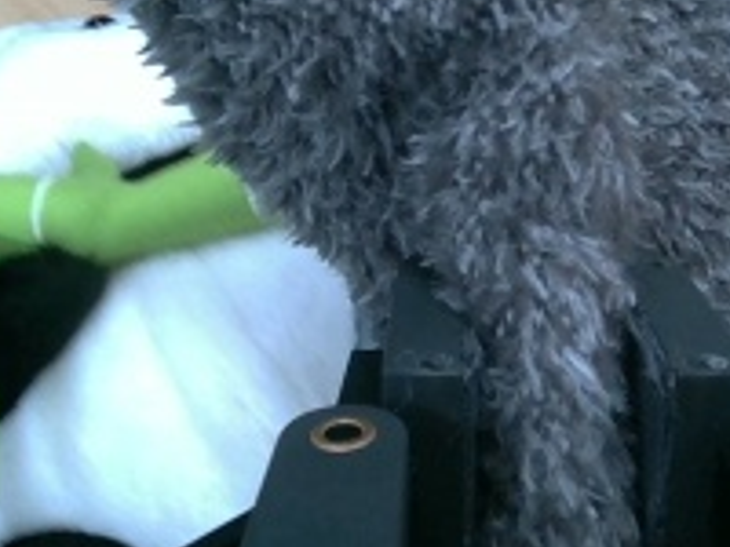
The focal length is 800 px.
[INFO] depth at the cloth at (520,60) (cm): 8.9
[INFO] depth to the sprig at (63,216) (cm): 16.7
[INFO] farther object (the spot at pixel (122,457) | the spot at pixel (209,71)): spot at pixel (122,457)
[INFO] far object the spot at pixel (268,176) vs the spot at pixel (125,169): spot at pixel (125,169)
[INFO] the spot at pixel (23,133) distance from lens (cm): 19.8
[INFO] the spot at pixel (622,388) or the spot at pixel (38,330) farther away: spot at pixel (38,330)
